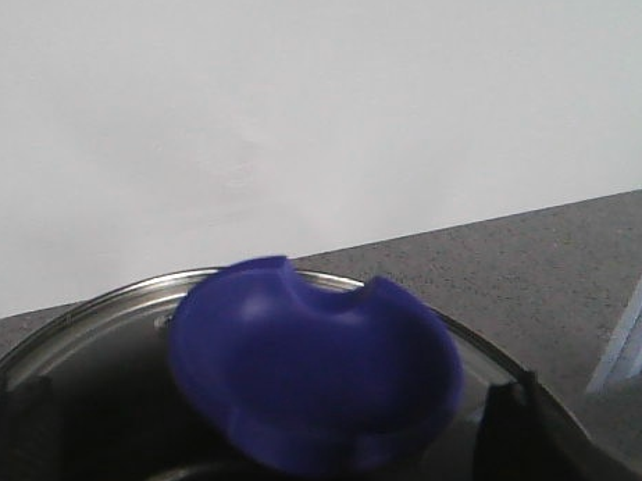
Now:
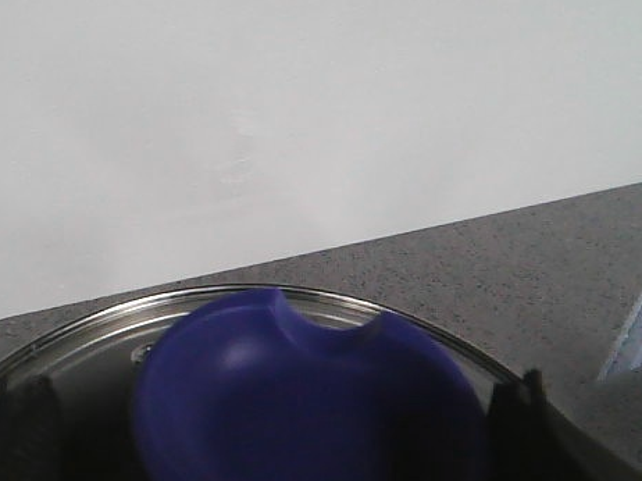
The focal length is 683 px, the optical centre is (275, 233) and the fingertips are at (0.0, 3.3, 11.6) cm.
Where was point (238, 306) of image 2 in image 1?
[252, 269]
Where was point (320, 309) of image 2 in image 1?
[321, 282]
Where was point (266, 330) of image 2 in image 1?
[275, 291]
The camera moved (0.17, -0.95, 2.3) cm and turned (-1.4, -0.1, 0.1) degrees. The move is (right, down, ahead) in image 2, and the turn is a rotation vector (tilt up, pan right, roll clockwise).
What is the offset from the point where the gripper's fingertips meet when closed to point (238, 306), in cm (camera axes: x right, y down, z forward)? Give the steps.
In image 1: (252, 269)
Lens distortion: small
With the camera's turn undone = (252, 269) rotated by (1.4, 0.1, -0.1) degrees = (253, 252)
Disparity in y = 252 - 306 = -54 px
Pixels from centre = 252 - 233 = 19 px
Depth = (focal length * move down - pixels from centre * move ahead) / disparity = (683 * (-0.95) - 19 * 2.3) / (-54) = (-648.85 - 43.7) / (-54) = -692.55 / (-54) = 12.8 cm
Right of the camera = (x - centre x) * depth / focal length = (238 - 275) * 12.8 / 683 = -0.7 cm
Down from the camera = (y - centre y) * depth / focal length = (306 - 233) * 12.8 / 683 = 1.4 cm
From the fingertips = (right, down, depth) - fingertips = (-0.7, 1.4, 12.8) - (0.0, 3.3, 11.6) = (-0.7, -1.9, 1.2) cm
If I closed now, would that point be between the fingertips? no
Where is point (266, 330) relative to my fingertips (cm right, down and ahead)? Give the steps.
In image 1: (275, 291)
Lens distortion: small
With the camera's turn undone = (275, 291) rotated by (1.4, 0.1, -0.1) degrees = (276, 274)
Disparity in y = 274 - 330 = -56 px
Pixels from centre = 274 - 233 = 41 px
Depth = (focal length * move down - pixels from centre * move ahead) / disparity = (683 * (-0.95) - 41 * 2.3) / (-56) = (-648.85 - 94.3) / (-56) = -743.15 / (-56) = 13.3 cm
Right of the camera = (x - centre x) * depth / focal length = (266 - 275) * 13.3 / 683 = -0.2 cm
Down from the camera = (y - centre y) * depth / focal length = (330 - 233) * 13.3 / 683 = 1.9 cm
From the fingertips = (right, down, depth) - fingertips = (-0.2, 1.9, 13.3) - (0.0, 3.3, 11.6) = (-0.2, -1.4, 1.7) cm
If I closed now, would that point be between the fingertips? no
